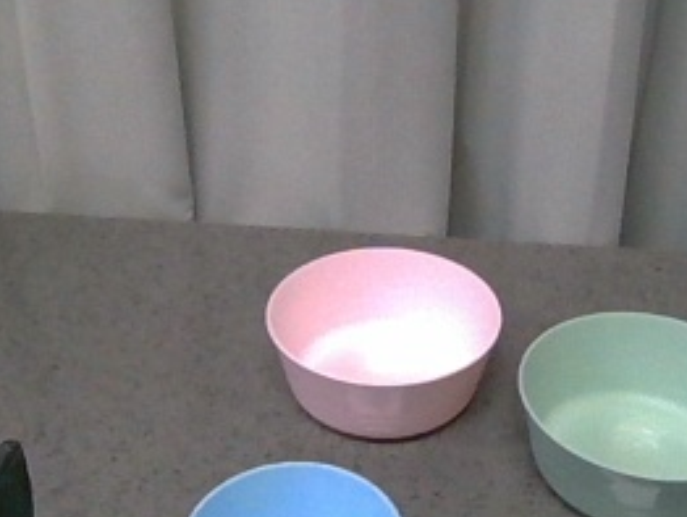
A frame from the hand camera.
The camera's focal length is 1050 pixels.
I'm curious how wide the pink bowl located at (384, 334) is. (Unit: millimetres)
Around 113 millimeters, I'd say.
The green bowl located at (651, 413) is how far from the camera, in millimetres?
Somewhere near 526 millimeters.
